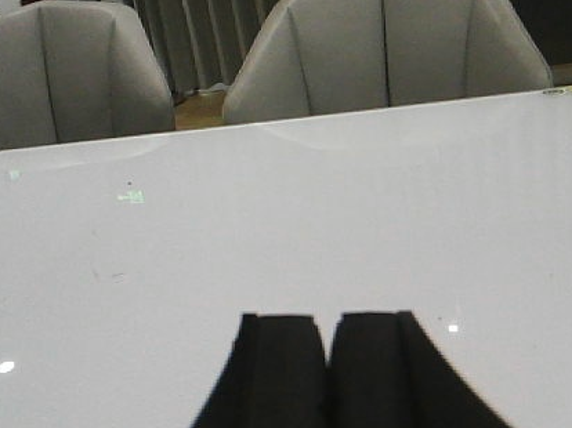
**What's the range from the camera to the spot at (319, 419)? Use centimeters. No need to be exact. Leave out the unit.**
9

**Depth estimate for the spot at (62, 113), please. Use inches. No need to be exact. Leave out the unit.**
49

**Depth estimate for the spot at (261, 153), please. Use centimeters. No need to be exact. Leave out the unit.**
81

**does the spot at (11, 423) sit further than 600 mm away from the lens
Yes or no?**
No

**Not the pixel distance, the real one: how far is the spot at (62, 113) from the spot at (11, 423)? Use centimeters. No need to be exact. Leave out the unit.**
91

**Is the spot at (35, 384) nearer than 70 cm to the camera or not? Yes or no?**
Yes

